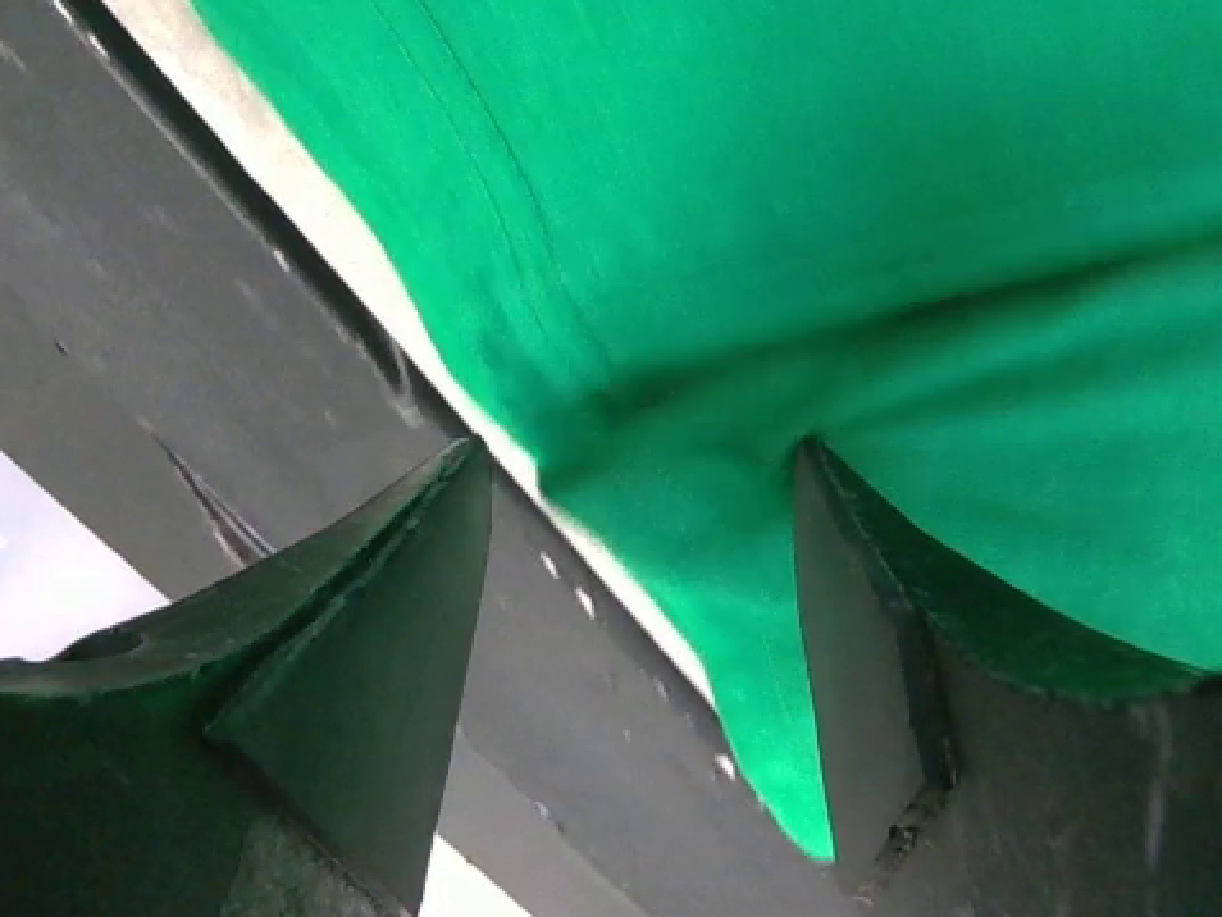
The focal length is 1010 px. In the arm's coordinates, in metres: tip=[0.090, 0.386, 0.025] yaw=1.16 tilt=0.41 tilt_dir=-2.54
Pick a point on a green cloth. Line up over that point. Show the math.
Green cloth: pixel (964, 106)
Going straight down, the gripper lands at: (641, 455)
Error right in the picture ≈ 0.036 m
Error up in the picture ≈ 0.057 m
Picture right, in the arm's axes = (cos(yaw), sin(yaw)) = (cos(1.16), sin(1.16)) = (0.399, 0.917)
Picture up, in the arm's axes = (-sin(yaw), cos(yaw)) = (-0.917, 0.399)
Move = error right × picture right + error up × picture up = 0.036 × (0.399, 0.917) + 0.057 × (-0.917, 0.399) = (-0.038, 0.056) m
Target = tip + move = (0.090, 0.386) + (-0.038, 0.056) = (0.052, 0.442) m
Length of the move = √((-0.038)² + 0.056²) = 0.068 m
Lined up before moving (within 0.02 m)? 0.068 ≥ 0.02, so no
